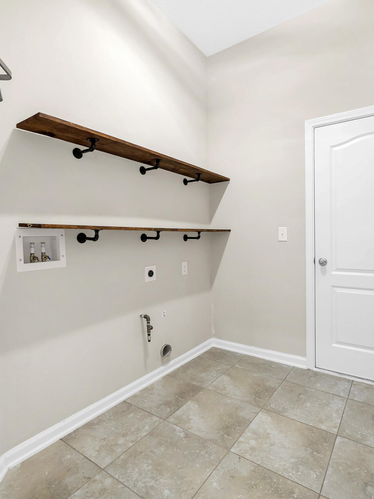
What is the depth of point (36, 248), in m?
1.472
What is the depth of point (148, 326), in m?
2.022
